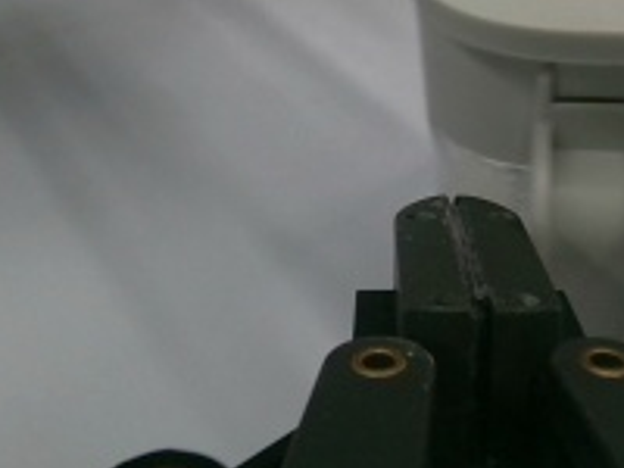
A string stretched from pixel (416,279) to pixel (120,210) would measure 7 in.
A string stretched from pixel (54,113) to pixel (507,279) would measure 10 in.
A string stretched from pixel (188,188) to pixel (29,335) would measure 3 in.
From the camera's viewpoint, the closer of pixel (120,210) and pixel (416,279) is pixel (416,279).
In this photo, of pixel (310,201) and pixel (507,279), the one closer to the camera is pixel (507,279).
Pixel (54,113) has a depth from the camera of 11 in.
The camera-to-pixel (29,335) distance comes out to 9 in.
